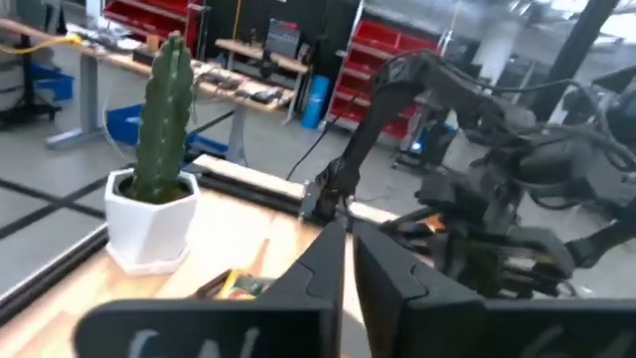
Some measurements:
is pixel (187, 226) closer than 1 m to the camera Yes
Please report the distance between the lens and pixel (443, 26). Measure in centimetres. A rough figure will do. 441 cm
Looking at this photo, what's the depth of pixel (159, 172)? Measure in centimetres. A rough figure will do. 48 cm
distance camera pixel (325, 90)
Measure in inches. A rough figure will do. 178 in
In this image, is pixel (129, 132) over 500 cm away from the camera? No
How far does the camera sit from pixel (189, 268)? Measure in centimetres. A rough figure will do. 56 cm
